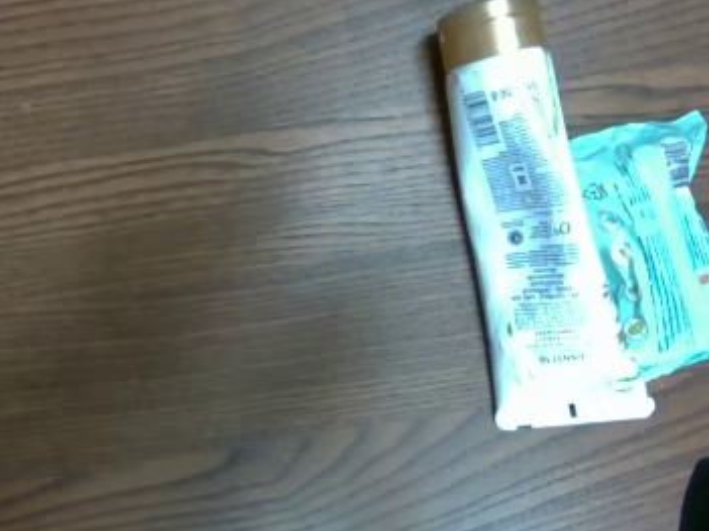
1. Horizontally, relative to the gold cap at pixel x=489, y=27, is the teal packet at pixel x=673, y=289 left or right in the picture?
Right
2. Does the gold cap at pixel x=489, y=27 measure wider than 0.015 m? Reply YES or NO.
YES
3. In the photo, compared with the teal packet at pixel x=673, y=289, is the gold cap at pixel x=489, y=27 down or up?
Up
